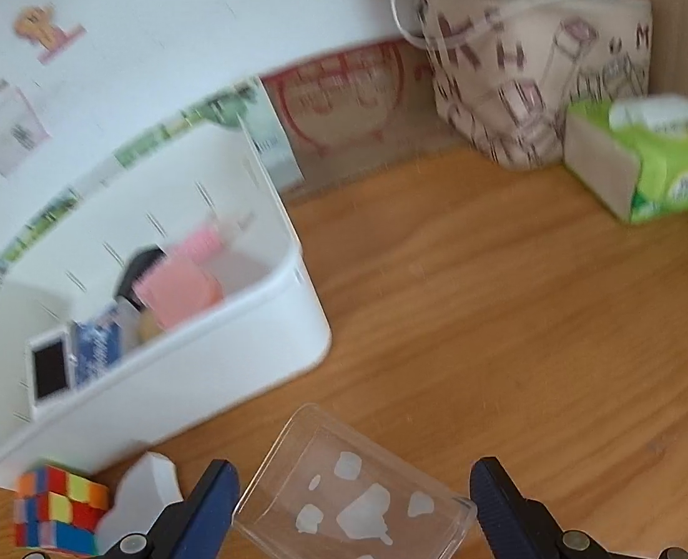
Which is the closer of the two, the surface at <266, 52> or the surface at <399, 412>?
the surface at <399, 412>
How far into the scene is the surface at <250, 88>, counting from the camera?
approx. 32.3 centimeters
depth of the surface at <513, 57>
approx. 22.8 centimeters
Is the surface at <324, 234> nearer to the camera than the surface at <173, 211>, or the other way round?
the surface at <324, 234>
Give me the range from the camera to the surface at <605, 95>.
approx. 25.4 centimeters
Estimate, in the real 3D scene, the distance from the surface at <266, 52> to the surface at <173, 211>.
approx. 17.9 centimeters
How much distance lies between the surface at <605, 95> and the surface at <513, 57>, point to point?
approx. 10.7 centimeters
